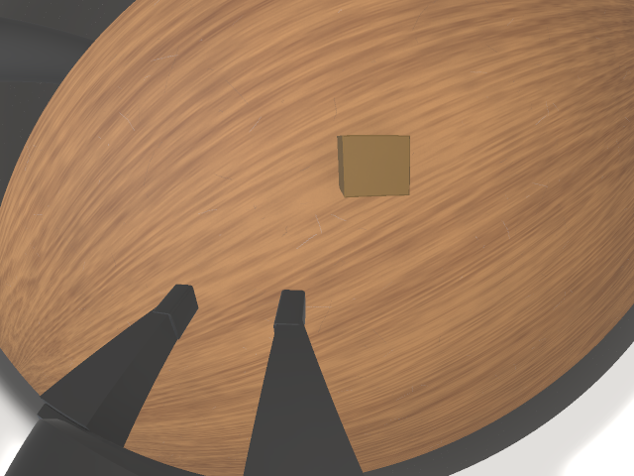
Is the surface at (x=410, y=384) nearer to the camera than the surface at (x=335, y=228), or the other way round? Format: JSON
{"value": "surface at (x=335, y=228)"}

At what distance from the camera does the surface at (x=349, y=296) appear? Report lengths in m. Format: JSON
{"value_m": 0.149}

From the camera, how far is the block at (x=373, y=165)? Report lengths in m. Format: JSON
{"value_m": 0.099}

